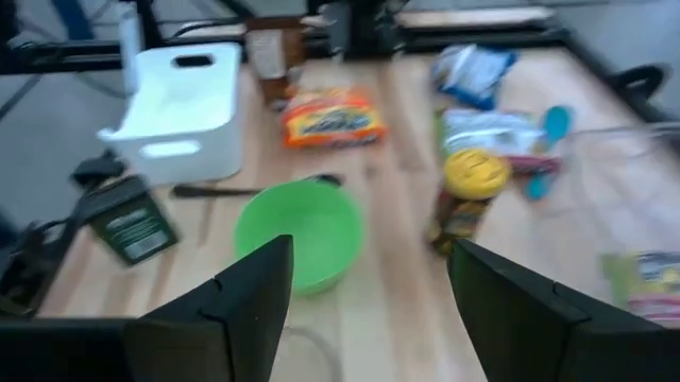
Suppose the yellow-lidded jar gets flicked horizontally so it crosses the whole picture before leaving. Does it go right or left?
left

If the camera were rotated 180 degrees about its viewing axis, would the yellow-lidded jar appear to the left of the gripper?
yes

